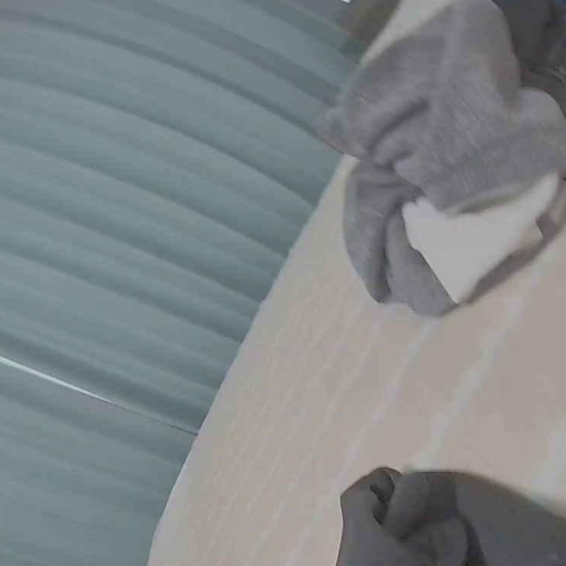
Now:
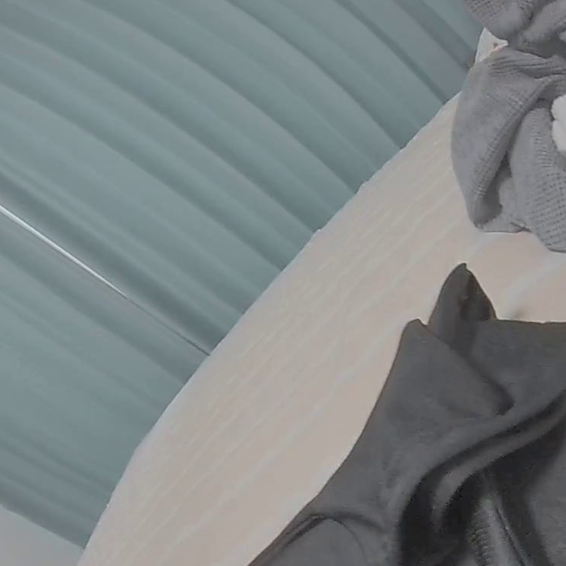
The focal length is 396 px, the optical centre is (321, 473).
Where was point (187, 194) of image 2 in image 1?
[139, 296]
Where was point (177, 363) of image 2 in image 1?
[168, 448]
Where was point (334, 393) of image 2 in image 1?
[313, 450]
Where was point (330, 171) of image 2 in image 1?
[261, 245]
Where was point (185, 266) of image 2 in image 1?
[154, 360]
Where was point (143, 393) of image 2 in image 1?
[144, 483]
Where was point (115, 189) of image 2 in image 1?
[73, 306]
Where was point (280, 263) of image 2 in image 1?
[238, 336]
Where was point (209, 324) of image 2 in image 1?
[189, 406]
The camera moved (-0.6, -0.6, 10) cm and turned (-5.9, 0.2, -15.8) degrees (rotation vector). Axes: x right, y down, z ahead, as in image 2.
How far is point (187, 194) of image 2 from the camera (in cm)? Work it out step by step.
Match in image 1: (139, 296)
Lens distortion: too large to triangulate
Estimated depth ~ 109.4 cm
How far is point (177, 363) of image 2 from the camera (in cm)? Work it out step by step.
Match in image 1: (168, 448)
Lens distortion: too large to triangulate
Estimated depth ~ 150.2 cm
